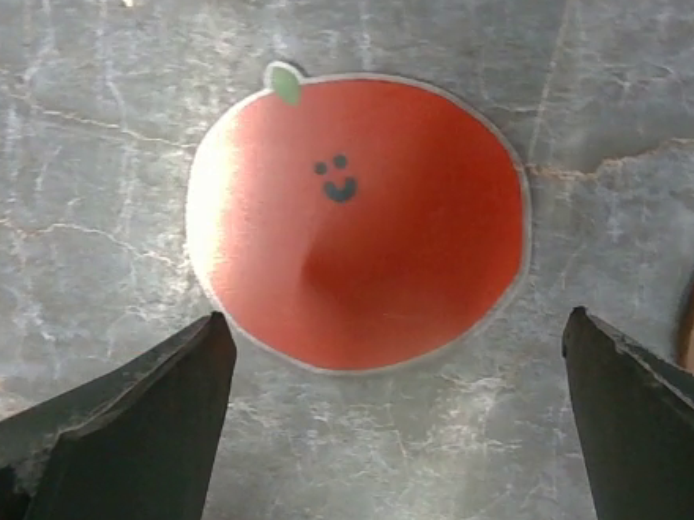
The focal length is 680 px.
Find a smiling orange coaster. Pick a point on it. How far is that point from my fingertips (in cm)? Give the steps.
Where the fingertips would meet: pixel (397, 329), depth: about 15.0 cm
Smiling orange coaster: pixel (355, 222), depth: about 17.4 cm
Forward = object depth - fingertip depth = 17.4 - 15.0 = 2.4 cm
Right of the fingertips: about -1.1 cm
Down from the fingertips: about -2.4 cm
Distance = sqrt(forward^2 + right^2 + down^2) = sqrt(2.4^2 + (-1.1)^2 + (-2.4)^2) = 3.6 cm
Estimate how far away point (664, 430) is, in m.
0.095
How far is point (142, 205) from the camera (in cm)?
18.0
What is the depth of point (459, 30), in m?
0.160
